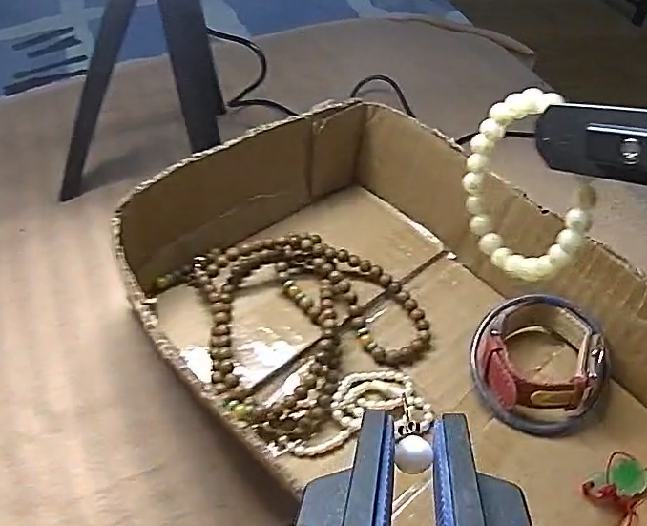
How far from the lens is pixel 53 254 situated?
1.045 feet

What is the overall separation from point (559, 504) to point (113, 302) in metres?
0.24

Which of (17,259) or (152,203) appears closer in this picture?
(152,203)

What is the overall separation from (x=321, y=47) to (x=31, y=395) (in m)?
0.37

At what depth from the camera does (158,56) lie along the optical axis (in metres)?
0.47

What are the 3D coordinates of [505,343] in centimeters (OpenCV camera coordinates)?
(9.2, 4.1, 28.8)

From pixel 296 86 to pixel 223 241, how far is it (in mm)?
182

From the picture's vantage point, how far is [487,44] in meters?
0.54

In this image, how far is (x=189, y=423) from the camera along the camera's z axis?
25.5cm

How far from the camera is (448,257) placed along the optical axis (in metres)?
0.33

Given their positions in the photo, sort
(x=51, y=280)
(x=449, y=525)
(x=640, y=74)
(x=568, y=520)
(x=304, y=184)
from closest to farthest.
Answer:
(x=449, y=525) → (x=568, y=520) → (x=51, y=280) → (x=304, y=184) → (x=640, y=74)

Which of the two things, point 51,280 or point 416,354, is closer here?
point 416,354

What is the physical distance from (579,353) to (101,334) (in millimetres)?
235

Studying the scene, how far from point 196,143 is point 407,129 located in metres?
0.12

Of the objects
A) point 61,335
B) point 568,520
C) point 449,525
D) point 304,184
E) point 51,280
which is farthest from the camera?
point 304,184

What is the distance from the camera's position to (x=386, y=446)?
107 mm

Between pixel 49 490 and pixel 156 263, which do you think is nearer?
pixel 49 490

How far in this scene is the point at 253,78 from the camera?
450mm

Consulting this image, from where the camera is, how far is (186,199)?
0.29 m

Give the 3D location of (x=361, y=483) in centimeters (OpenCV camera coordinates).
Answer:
(0.6, 3.7, 9.3)

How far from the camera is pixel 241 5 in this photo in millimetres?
570

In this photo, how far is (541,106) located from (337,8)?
0.47 m

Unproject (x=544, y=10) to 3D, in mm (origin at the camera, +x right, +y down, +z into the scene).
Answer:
(600, -721, 1465)
